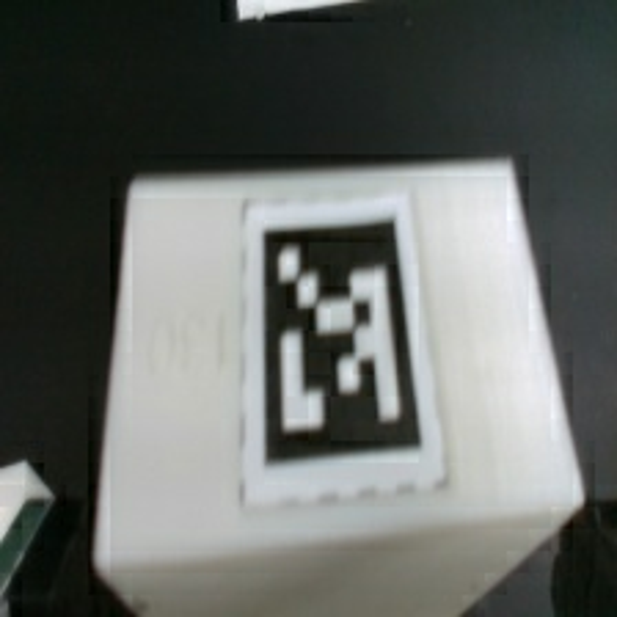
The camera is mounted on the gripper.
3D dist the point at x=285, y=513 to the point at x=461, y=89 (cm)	22.6
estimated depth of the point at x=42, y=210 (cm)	20.5
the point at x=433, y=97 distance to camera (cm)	24.1
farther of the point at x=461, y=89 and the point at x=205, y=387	point at x=461, y=89
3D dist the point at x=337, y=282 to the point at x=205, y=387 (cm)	2.0
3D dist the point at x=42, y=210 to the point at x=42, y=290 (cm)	2.6
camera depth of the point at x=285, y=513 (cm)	5.2
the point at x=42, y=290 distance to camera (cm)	19.3
